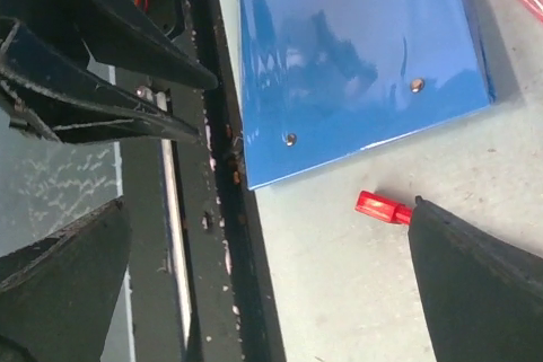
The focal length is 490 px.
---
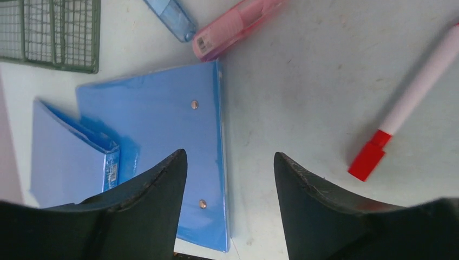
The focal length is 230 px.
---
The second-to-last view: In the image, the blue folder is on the right.
